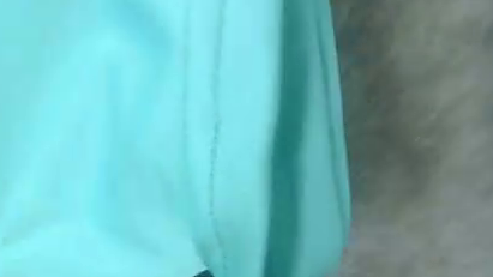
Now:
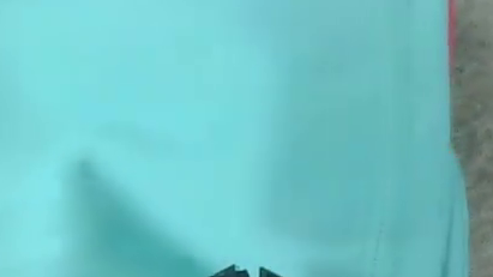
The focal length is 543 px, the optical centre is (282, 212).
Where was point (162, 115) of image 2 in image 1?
out of view
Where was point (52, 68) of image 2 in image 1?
out of view
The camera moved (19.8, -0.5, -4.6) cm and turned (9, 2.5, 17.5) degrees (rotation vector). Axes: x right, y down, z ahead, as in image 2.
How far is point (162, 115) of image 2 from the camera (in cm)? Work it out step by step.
Match in image 1: out of view, so can't triangulate
Estimated depth ≈ 16.3 cm
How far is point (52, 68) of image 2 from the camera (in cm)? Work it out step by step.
Match in image 1: out of view, so can't triangulate
Estimated depth ≈ 15.9 cm
